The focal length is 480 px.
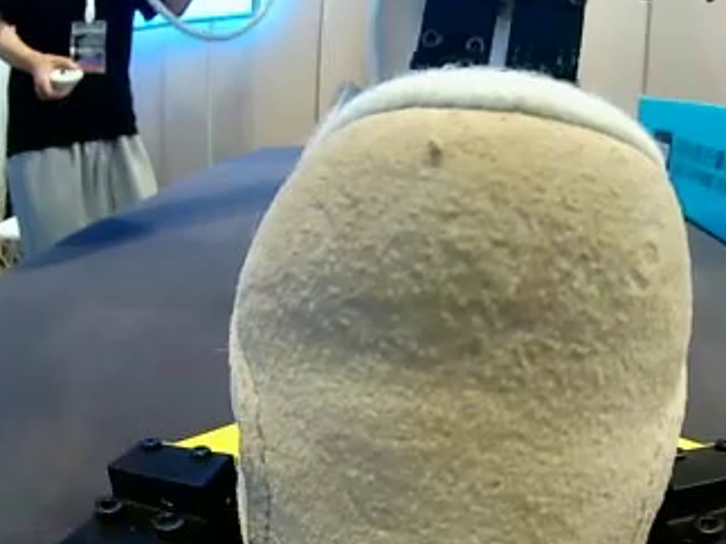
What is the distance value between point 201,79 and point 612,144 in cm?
215.8

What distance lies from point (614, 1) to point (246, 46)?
1534 mm

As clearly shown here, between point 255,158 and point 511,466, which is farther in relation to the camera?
point 255,158

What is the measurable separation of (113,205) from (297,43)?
115.7 cm

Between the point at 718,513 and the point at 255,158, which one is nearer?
the point at 718,513

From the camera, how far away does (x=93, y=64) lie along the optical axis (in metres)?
0.88

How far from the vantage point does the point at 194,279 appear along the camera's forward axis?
302mm

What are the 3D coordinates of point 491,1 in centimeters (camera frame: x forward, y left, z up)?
(11.0, -3.3, 7.4)

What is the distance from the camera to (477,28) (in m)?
0.11

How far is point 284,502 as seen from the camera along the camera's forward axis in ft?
0.20

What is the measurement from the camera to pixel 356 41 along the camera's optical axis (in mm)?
1755

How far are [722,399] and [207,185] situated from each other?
0.57 metres

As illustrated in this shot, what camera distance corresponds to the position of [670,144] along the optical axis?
49.4 cm

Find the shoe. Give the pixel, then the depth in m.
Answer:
(455,345), 0.055 m

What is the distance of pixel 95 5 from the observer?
82.2 cm

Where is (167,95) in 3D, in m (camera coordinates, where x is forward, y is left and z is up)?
(1.926, 0.918, 0.775)

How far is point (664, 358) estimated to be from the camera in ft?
0.18
